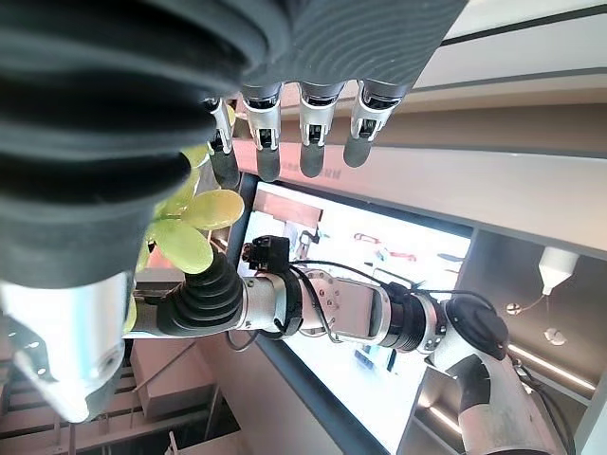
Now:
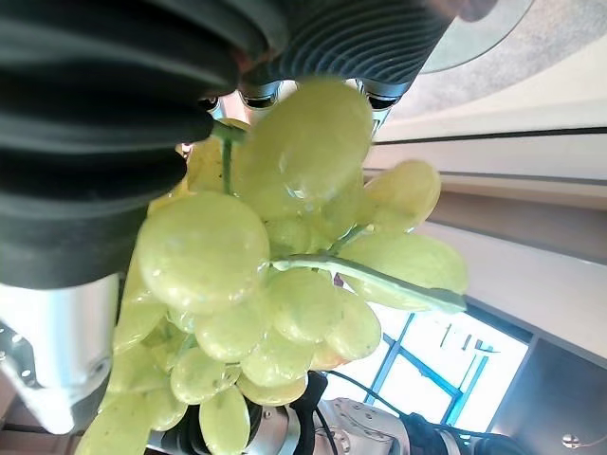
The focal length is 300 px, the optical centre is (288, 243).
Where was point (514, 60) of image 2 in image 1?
out of view
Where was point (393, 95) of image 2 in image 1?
on the gripper
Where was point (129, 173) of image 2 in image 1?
on the gripper
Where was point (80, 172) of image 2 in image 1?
on the gripper
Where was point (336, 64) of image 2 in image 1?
on the gripper
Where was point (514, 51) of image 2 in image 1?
out of view
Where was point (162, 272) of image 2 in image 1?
moved
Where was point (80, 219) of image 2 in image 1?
on the gripper
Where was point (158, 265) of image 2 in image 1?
moved
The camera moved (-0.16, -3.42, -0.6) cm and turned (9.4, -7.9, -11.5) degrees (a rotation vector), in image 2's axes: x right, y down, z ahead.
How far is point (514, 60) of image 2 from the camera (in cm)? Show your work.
Match in image 1: out of view, so can't triangulate
Estimated depth ≈ 100.1 cm
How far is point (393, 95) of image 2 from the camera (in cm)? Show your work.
Match in image 1: it moves with the camera, so can't triangulate
Estimated depth ≈ 9.6 cm
